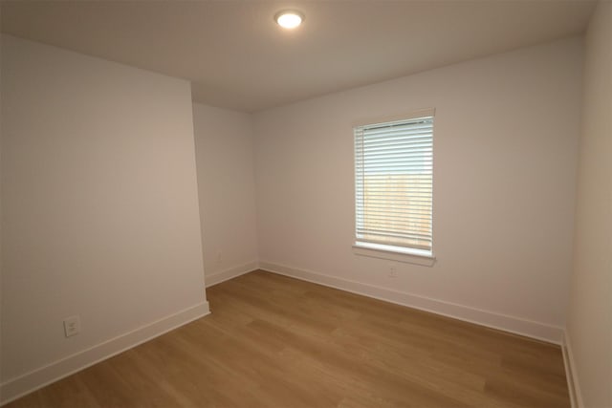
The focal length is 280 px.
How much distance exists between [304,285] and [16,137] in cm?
307

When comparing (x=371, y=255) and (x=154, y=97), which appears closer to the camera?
(x=154, y=97)

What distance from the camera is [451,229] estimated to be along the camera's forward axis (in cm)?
271

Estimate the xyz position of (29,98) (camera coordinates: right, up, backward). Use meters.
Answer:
(-1.89, 0.72, -1.92)

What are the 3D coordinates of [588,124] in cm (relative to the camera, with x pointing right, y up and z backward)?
(177, 50, -177)

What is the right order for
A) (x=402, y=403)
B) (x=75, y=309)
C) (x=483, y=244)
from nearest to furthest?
(x=402, y=403), (x=75, y=309), (x=483, y=244)

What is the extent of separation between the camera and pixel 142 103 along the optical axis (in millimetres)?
2492

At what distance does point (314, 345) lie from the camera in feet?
7.82

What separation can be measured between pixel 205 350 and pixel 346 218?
201cm

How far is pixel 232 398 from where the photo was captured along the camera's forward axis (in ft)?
6.00

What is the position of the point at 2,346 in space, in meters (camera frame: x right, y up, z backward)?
(-1.99, -0.93, -1.85)

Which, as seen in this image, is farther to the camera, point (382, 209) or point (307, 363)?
point (382, 209)

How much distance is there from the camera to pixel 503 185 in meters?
2.40

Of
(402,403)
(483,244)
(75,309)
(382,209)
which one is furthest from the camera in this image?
(382,209)

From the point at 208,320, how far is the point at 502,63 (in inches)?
140

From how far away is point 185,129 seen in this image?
2795 millimetres

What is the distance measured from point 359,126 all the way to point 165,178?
82.9 inches

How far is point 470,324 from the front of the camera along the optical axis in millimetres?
2617

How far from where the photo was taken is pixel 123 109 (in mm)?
2381

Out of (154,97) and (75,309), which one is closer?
(75,309)

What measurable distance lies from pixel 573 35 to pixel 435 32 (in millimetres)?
1051

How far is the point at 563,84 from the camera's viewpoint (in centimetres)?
212

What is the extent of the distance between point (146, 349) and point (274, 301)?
4.32 ft
